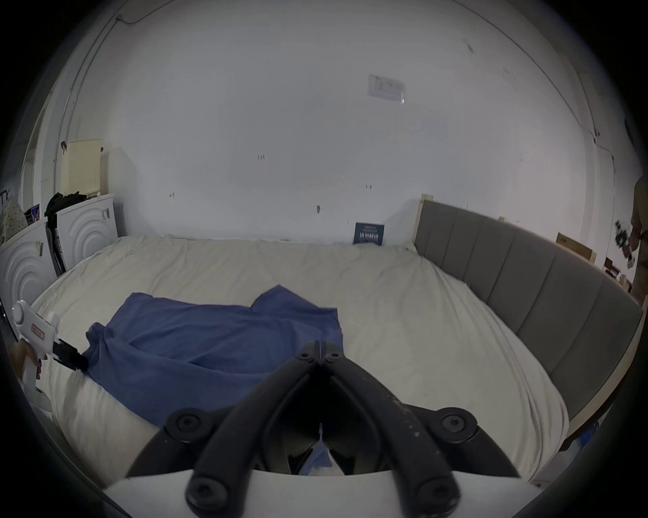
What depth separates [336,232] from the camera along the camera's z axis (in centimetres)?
110.1

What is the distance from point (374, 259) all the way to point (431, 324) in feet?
1.447

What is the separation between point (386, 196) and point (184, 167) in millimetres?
1255

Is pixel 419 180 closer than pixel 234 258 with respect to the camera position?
No

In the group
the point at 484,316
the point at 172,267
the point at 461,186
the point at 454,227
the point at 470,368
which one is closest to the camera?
the point at 470,368

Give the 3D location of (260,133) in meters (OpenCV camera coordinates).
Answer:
(-0.350, -0.688, 0.865)

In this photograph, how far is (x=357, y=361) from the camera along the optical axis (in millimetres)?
343

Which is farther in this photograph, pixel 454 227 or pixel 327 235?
pixel 327 235

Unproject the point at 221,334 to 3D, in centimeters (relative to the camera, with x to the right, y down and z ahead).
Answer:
(-22.6, 16.6, 36.4)

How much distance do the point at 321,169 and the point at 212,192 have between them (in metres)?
0.649

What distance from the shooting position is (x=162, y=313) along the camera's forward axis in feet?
1.218

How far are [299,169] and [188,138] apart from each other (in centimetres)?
75.0

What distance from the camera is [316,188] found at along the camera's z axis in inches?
39.53

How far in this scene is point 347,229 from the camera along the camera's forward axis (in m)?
1.097

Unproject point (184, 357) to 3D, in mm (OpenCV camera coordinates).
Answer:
(-281, 197, 285)

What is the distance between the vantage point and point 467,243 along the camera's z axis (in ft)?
1.917

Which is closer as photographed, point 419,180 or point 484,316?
point 484,316

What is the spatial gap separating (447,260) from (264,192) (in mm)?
977

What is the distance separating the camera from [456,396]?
24.2 centimetres

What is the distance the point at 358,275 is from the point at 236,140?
0.965m

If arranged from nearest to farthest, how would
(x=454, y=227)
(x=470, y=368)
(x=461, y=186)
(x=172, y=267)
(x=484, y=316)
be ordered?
(x=470, y=368), (x=484, y=316), (x=172, y=267), (x=454, y=227), (x=461, y=186)

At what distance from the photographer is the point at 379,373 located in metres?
0.316

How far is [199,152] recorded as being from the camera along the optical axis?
86.8 centimetres
